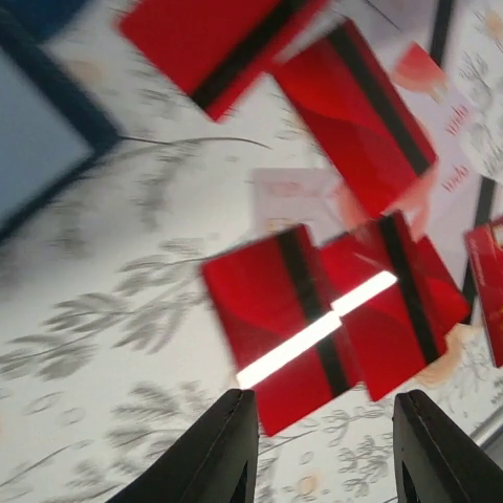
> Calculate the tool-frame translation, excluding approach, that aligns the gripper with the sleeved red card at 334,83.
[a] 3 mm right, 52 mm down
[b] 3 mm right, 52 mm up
[b]
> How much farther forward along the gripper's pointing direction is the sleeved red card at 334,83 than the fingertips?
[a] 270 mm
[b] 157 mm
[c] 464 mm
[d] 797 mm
[b]
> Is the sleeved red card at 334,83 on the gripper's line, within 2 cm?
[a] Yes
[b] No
[b]
